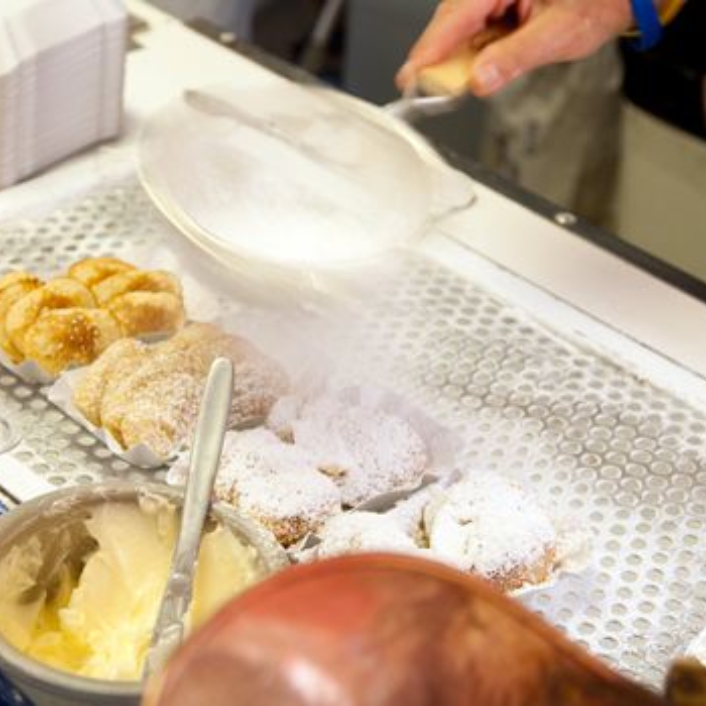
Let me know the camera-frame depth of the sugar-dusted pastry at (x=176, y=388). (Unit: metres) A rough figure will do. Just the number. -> 1.5
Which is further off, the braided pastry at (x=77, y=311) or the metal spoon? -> braided pastry
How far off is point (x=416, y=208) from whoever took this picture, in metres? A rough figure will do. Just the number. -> 1.7
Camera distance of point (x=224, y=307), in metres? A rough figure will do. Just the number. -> 1.7
